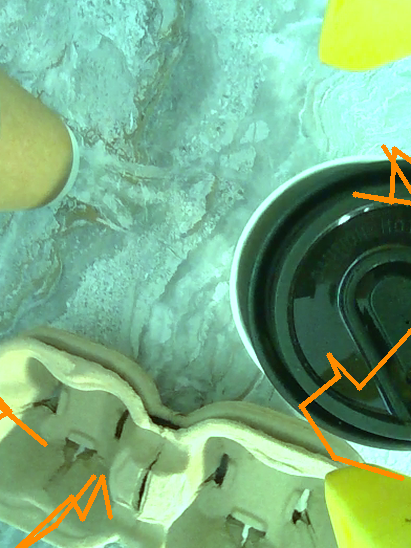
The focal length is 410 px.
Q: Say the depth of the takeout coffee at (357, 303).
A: 4.6 in
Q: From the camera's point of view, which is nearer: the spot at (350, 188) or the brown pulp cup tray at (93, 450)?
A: the spot at (350, 188)
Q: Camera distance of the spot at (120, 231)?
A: 10.0 in
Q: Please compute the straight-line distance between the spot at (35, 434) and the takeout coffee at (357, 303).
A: 8.7 in
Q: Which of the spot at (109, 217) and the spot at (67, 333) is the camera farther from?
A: the spot at (109, 217)
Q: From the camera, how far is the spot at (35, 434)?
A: 9.9 in
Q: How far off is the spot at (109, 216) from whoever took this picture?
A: 10.0 in
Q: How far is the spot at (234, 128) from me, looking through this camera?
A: 9.2 in
